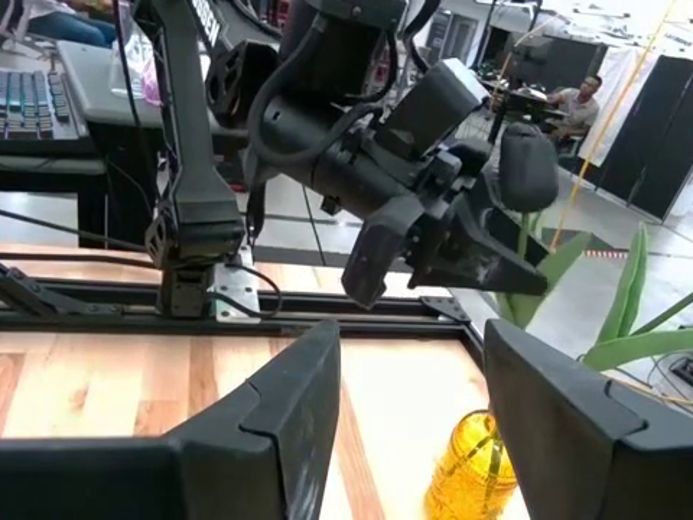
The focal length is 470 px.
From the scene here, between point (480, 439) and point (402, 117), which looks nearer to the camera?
point (402, 117)

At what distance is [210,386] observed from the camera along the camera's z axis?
0.475 meters

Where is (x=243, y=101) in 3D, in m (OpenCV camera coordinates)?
(-0.073, -0.112, 0.333)

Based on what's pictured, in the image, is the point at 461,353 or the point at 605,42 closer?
the point at 461,353

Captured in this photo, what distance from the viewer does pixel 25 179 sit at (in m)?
0.681

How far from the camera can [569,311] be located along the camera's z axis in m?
2.736

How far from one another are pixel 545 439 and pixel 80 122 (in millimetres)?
867

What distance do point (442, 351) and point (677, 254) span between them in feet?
14.249

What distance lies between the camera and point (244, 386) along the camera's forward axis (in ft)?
0.237

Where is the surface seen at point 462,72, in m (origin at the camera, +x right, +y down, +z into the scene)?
(0.067, -0.108, 0.266)

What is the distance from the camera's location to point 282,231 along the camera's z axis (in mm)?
2799

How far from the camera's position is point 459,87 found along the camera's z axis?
0.259m

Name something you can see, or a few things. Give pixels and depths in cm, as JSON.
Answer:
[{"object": "yellow vase", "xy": [471, 462], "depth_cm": 36.8}]

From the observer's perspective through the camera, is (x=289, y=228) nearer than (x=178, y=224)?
No

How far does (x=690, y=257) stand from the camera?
3936 millimetres

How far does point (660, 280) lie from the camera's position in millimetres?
3305

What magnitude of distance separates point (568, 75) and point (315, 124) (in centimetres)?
475.0

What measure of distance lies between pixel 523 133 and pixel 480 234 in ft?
0.199
